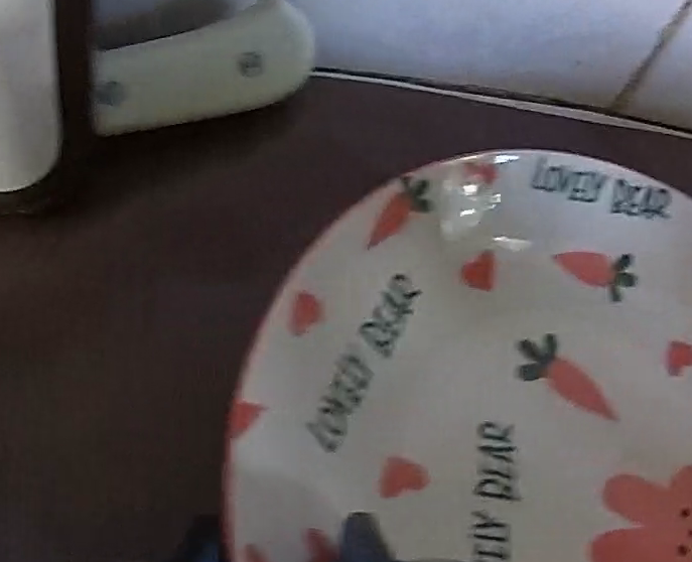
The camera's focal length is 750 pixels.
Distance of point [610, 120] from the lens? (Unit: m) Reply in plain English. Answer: The depth of point [610, 120] is 0.266m.
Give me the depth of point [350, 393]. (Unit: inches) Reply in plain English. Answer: The camera is separated from point [350, 393] by 6.6in.
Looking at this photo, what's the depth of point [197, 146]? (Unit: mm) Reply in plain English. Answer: Looking through the camera, point [197, 146] is about 240mm away.
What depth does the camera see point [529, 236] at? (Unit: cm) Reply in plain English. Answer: Looking through the camera, point [529, 236] is about 19.7cm away.
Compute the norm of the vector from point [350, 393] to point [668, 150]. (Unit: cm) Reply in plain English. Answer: The direct distance between point [350, 393] and point [668, 150] works out to 18.8cm.
